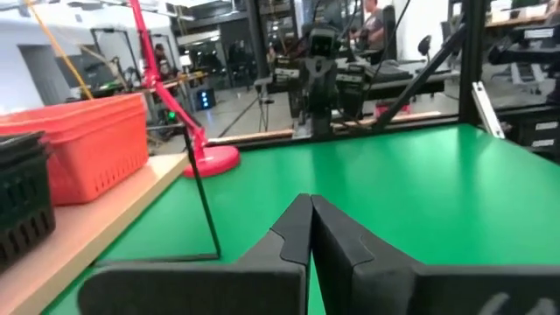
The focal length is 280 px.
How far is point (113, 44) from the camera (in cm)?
445.9
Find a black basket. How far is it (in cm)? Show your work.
Position in the image: (26, 206)
Endpoints: (27, 135), (27, 251)
Size in the image = 251 − 135 = 116 px
Actual size ≈ 7.0 cm
Depth = focal length × actual size / size in the image = 280 × 7.0 / 116 = 16.9 cm
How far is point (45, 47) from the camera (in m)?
4.17
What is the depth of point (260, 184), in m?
0.59
